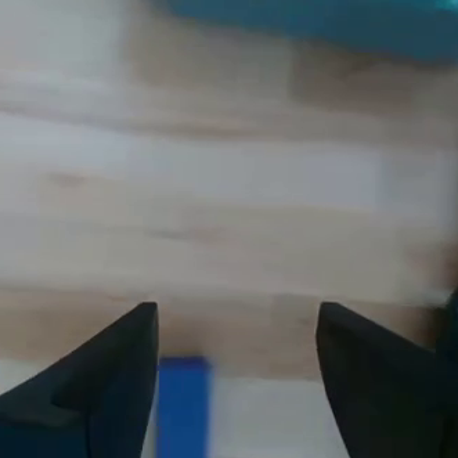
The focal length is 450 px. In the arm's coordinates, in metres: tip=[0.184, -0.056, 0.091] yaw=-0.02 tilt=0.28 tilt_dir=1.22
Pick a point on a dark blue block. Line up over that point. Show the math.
Dark blue block: at (181, 401)
Where the gripper would land: (199, 263)
Error right in the image ~ -0.010 m
Error up in the image ~ -0.061 m
Image right, in the arm's axes = (cos(yaw), sin(yaw)) = (cos(-0.02), sin(-0.02)) = (1.000, -0.020)
Image up, in the arm's axes = (-sin(yaw), cos(yaw)) = (0.020, 1.000)
Move = error right * image right + error up * image up = -0.010 * (1.000, -0.020) + (-0.061) * (0.020, 1.000) = (-0.011, -0.061) m
New position = tip + move = (0.184, -0.056) + (-0.011, -0.061) = (0.173, -0.117) m
Length of the move = sqrt((-0.011)**2 + (-0.061)**2) = 0.062 m
Lined up before moving (within 0.02 m)? 0.062 >= 0.02, so no
